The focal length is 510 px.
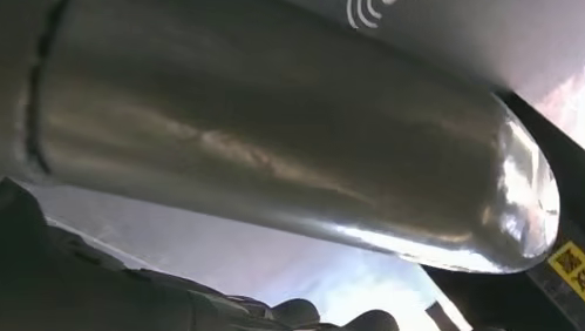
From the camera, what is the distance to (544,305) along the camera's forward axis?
0.299m

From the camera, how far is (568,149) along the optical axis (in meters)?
0.332

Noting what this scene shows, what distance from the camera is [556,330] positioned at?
29.0cm

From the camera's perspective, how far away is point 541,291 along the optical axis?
303 millimetres

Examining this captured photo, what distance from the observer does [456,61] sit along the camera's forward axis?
322 mm
